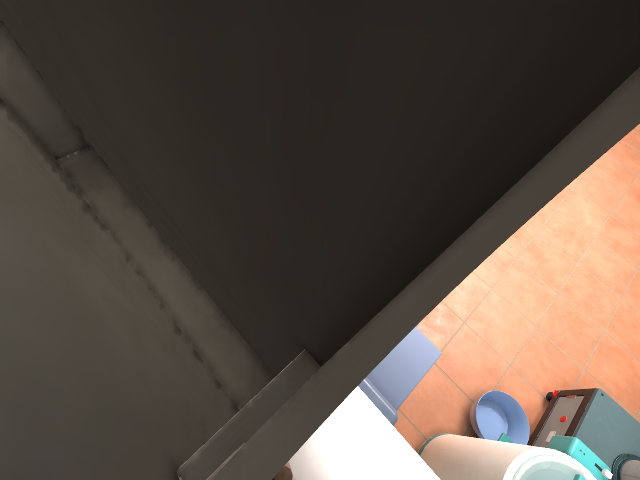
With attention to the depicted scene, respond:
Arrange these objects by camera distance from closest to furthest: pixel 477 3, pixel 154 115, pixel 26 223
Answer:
pixel 477 3
pixel 154 115
pixel 26 223

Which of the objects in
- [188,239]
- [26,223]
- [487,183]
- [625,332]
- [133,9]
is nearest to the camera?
[487,183]

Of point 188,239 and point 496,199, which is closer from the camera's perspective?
point 496,199

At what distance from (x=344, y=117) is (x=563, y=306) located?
7.530 feet

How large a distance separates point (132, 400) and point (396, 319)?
46.9cm

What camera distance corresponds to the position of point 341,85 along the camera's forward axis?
0.102m

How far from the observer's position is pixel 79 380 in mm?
305

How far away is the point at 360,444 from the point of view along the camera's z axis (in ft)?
1.264

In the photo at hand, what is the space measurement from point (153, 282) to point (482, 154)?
1.808 m

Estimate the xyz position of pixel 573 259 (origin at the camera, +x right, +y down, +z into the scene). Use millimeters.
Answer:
(1637, 126, 2022)

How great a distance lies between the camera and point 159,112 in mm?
288

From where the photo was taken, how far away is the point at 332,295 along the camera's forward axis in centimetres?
22.5

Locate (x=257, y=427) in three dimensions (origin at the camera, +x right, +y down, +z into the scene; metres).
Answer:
(-0.076, 0.228, 0.381)

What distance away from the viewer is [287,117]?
0.137 metres

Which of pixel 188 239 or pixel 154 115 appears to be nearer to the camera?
pixel 154 115

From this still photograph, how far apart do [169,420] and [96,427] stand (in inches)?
8.36

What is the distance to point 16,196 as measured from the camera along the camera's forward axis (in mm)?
559

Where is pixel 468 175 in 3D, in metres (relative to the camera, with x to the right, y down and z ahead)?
(0.041, -0.018, 0.087)

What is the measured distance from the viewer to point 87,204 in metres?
1.726

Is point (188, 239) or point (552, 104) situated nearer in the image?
point (552, 104)

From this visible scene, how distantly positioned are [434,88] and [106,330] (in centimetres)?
57.5

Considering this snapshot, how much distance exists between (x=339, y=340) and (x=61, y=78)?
0.986m

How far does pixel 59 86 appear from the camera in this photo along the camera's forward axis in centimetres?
99.8
